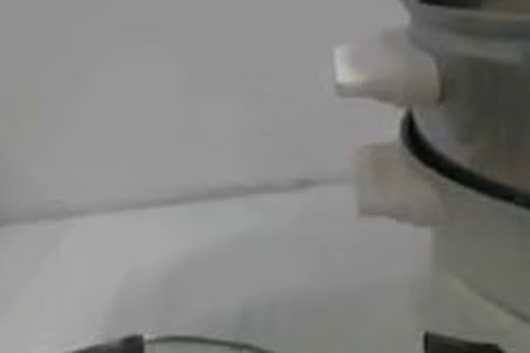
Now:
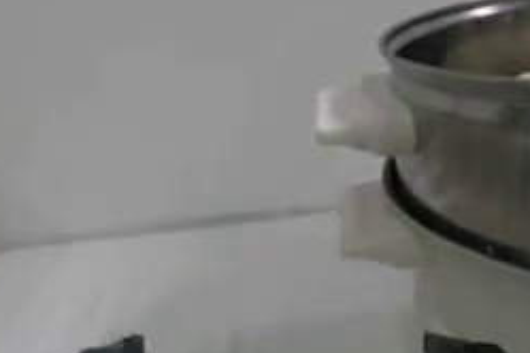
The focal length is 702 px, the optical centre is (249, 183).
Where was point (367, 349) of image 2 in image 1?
[380, 317]
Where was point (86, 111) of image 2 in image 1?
[87, 82]
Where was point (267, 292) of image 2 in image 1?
[275, 262]
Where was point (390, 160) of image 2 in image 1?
[408, 119]
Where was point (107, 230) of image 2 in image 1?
[110, 204]
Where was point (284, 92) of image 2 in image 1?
[289, 61]
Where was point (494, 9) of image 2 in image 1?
out of view
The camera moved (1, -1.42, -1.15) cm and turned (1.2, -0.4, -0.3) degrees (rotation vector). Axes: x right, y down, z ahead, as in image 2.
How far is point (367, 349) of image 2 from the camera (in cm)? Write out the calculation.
In image 1: (380, 317)
Lens distortion: small
Corrected for the turn = (380, 317) rotated by (-1.2, 0.4, 0.3) degrees = (385, 333)
Parallax in x = 385 - 367 = 18 px
Pixels from centre = 385 - 249 = 136 px
Depth = (focal length * move right - pixels from centre * move ahead) / parallax = (702 * 1 - 136 * (-1.15)) / 18 = (702 - (-156.4)) / 18 = 858.4 / 18 = 47.7 cm
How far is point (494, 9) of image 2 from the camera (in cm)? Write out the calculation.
In image 1: out of view, so can't triangulate
Depth: about 43.0 cm
